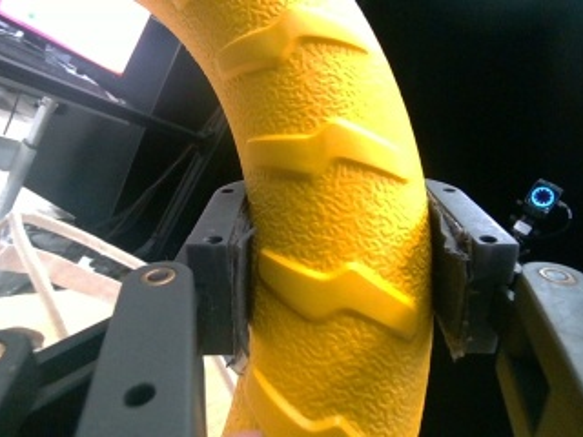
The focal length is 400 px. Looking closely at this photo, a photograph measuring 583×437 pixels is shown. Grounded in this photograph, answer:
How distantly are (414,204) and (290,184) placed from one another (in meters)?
0.03

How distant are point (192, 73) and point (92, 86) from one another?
16.58 inches

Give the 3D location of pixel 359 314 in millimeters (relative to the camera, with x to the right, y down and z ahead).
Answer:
(14, 19, 80)

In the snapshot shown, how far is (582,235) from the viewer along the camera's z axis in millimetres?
1007

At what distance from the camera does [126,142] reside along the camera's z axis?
1722 millimetres

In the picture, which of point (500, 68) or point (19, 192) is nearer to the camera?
point (500, 68)

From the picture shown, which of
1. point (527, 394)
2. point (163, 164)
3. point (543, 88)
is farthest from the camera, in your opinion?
point (163, 164)

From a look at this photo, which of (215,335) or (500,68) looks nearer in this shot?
(215,335)

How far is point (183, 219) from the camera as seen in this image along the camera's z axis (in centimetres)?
160.7

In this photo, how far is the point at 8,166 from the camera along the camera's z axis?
1688mm

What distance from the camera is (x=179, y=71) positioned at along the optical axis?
1.54 m

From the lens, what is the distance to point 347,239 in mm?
81

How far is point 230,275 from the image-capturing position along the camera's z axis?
0.08 metres

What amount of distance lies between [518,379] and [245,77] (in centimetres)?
8.1

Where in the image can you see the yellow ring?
(334, 246)

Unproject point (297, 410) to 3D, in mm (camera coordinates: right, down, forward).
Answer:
(1, 39, 80)

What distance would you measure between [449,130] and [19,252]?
1.13 meters

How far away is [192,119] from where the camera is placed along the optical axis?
62.26 inches
